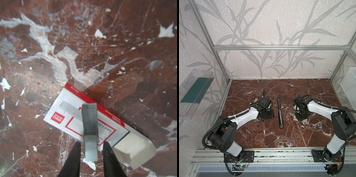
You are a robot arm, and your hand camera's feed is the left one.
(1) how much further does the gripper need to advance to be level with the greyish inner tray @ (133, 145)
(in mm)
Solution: ~14 mm
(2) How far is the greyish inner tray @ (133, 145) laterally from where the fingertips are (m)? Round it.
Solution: 0.05 m to the right
